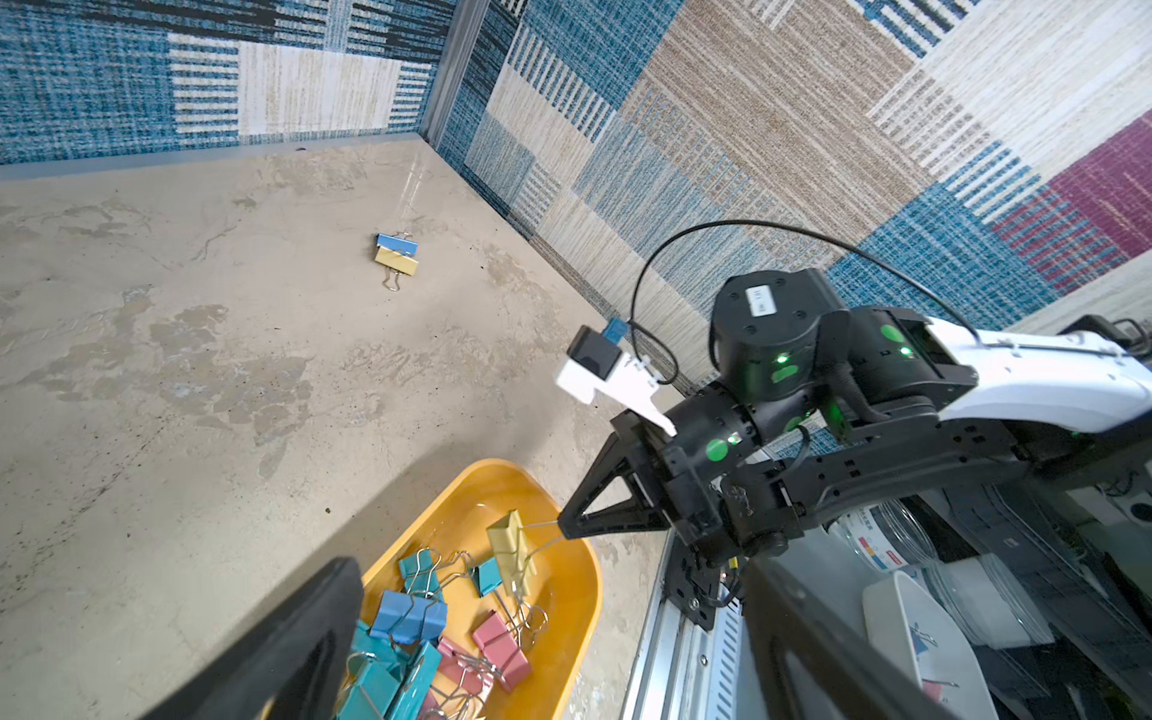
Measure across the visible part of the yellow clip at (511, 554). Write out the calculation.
Real size: about 7.0 cm
Edges: (501, 517), (523, 597)
Size in pixels = sqrt((523 - 501)^2 + (597 - 517)^2) = 83 px
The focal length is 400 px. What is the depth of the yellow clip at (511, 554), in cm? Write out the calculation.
Depth = focal length * real size / size in pixels = 400 * 7.0 / 83 = 33.7 cm
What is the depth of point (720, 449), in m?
0.280
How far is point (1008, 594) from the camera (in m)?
0.625
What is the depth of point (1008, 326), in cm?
51.6
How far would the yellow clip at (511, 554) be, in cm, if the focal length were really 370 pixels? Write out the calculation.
Depth = focal length * real size / size in pixels = 370 * 7.0 / 83 = 31.2 cm
